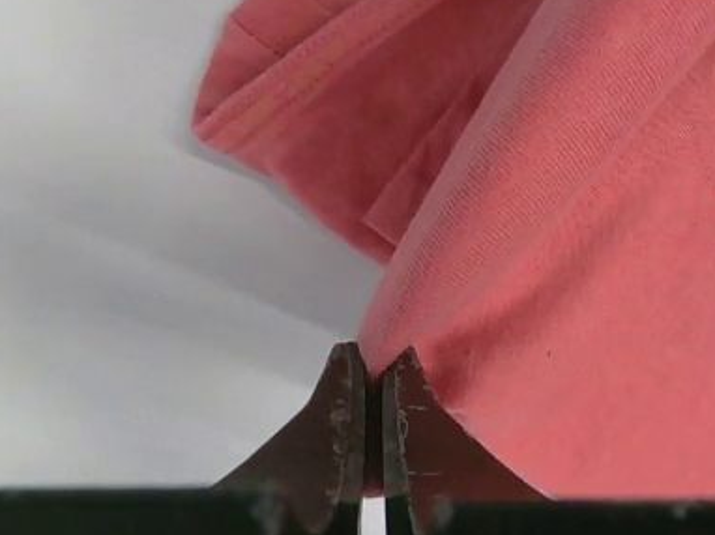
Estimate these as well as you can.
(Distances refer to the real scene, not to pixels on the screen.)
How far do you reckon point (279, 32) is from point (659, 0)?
10.9 centimetres
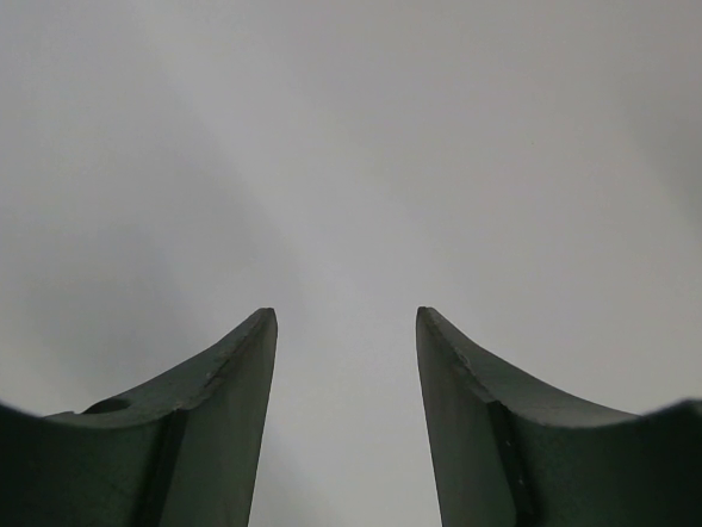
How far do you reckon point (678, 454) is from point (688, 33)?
47.3 centimetres
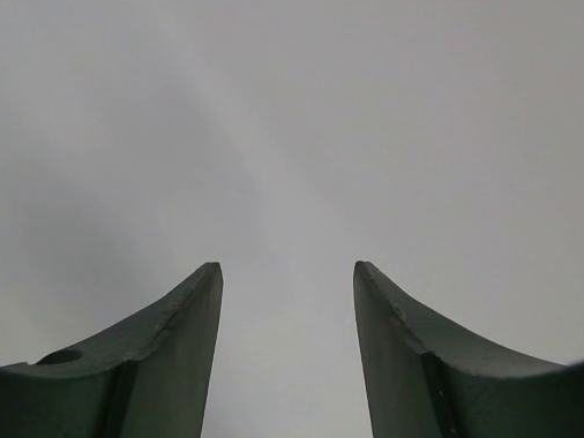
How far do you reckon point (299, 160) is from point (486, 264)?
15.9 centimetres
